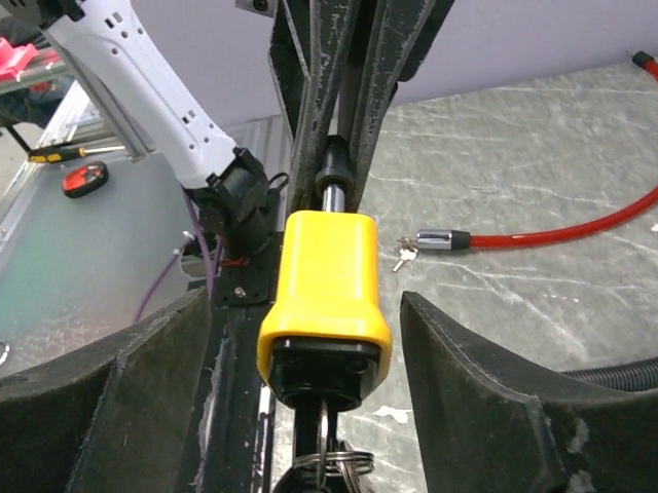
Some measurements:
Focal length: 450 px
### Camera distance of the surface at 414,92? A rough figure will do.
0.75 m

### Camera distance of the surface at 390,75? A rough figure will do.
0.13 m

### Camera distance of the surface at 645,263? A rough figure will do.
0.48 m

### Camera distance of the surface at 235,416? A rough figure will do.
0.47 m

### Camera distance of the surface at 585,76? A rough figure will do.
0.69 m

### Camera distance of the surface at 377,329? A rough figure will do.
0.09 m

